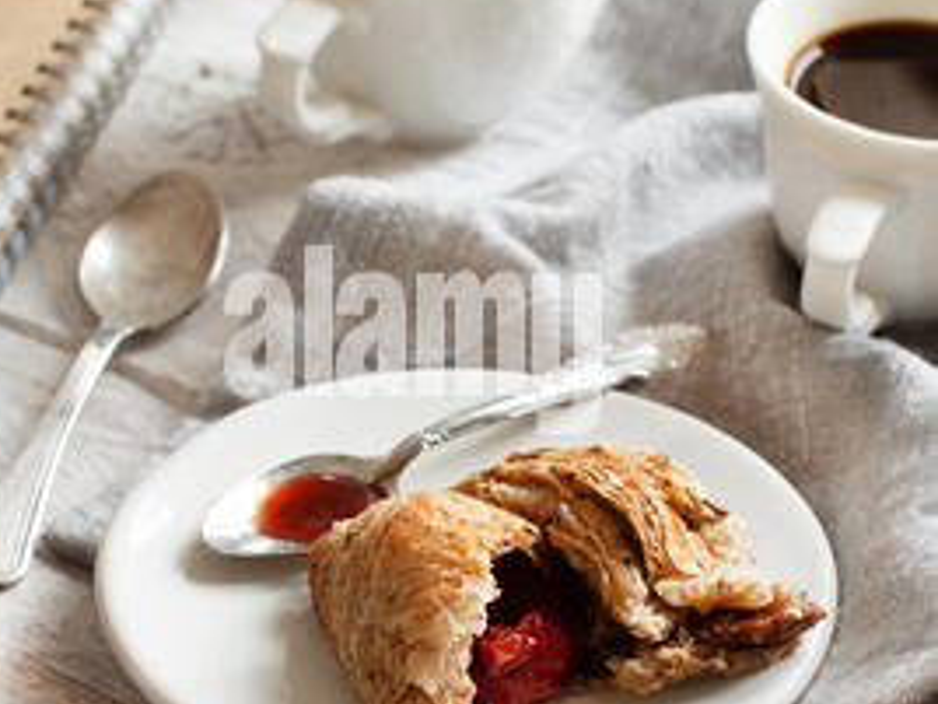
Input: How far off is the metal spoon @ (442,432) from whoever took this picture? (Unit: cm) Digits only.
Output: 70.8
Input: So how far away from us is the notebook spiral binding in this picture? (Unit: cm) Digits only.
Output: 79.8
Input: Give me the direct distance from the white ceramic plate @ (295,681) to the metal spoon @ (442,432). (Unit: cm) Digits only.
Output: 7.9
